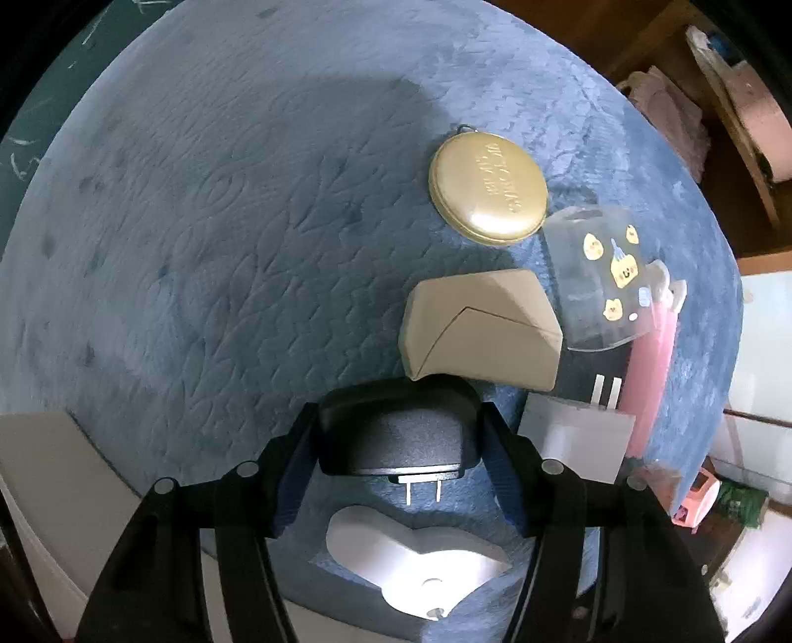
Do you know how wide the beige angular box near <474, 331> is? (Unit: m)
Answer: 0.038m
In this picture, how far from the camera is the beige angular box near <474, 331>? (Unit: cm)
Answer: Around 10.0cm.
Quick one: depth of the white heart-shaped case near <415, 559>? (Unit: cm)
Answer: About 10.5cm.
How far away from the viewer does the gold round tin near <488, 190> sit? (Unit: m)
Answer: Around 0.109m.
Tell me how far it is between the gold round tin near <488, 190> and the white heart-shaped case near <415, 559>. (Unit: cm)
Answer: My estimate is 15.8cm.
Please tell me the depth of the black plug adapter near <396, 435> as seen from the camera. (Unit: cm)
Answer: It's roughly 10.0cm from the lens.
